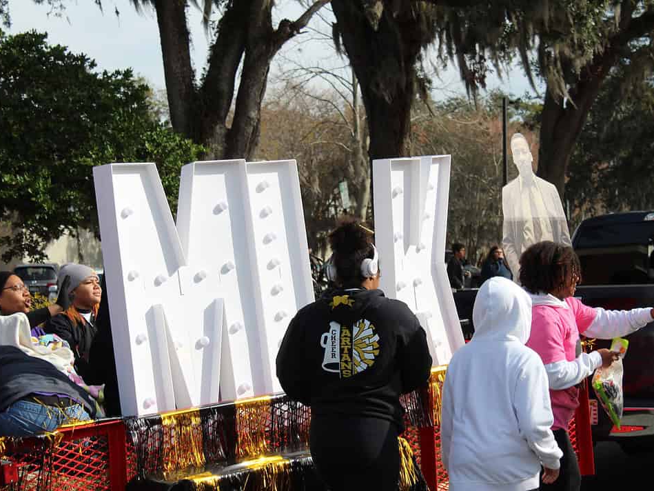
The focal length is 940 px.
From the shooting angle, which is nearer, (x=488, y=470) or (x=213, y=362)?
(x=488, y=470)

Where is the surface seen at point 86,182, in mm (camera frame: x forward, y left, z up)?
(13277, 3415, 895)

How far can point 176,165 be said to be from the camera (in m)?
12.5

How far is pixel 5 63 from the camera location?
13.3 meters

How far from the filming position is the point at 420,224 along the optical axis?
203 inches

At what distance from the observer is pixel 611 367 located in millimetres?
4642

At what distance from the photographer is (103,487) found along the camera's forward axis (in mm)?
3851

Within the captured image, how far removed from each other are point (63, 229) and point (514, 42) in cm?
729

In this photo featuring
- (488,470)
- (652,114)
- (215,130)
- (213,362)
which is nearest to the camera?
(488,470)

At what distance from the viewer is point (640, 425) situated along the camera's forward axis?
5.76 meters

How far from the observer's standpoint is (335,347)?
364cm

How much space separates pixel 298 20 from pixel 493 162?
3219 cm

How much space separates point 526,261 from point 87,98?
9.97 meters

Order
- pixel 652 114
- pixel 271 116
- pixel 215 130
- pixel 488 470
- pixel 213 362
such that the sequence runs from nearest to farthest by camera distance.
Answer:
1. pixel 488 470
2. pixel 213 362
3. pixel 215 130
4. pixel 652 114
5. pixel 271 116

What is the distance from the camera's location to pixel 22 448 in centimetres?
365

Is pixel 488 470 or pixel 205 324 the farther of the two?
pixel 205 324

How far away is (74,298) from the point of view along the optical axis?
18.5 ft

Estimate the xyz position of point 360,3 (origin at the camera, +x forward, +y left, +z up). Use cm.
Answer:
(1331, -48, 345)

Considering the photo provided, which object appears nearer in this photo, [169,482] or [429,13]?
[169,482]

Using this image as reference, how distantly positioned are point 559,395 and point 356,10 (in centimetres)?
1007

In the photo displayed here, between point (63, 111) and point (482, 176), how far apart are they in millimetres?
33620

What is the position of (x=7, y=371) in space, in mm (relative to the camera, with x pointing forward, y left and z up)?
(4080, 1392, -549)

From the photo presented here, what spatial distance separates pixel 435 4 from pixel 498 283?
419 inches
